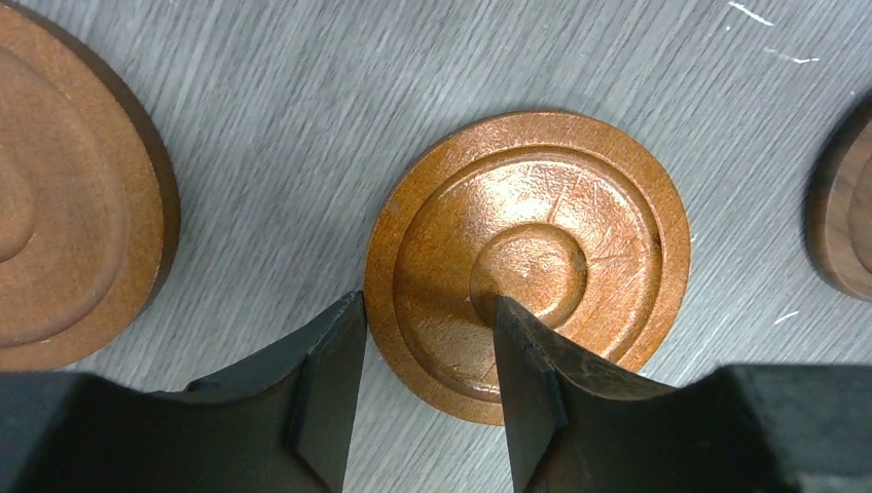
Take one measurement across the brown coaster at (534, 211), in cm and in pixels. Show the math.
Real size ≈ 10.8 cm
Edge pixels: (369, 320), (679, 198)
Size in pixels = sqrt((679 - 369)^2 + (320 - 198)^2) = 333 px
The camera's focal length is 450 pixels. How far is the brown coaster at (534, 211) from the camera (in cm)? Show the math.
Depth = focal length * real size / size in pixels = 450 * 10.8 / 333 = 14.6 cm
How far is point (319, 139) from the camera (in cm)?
13.4
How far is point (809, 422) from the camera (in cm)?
3.2
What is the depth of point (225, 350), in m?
0.151
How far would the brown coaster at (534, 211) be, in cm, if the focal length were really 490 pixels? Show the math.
Depth = focal length * real size / size in pixels = 490 * 10.8 / 333 = 15.9 cm
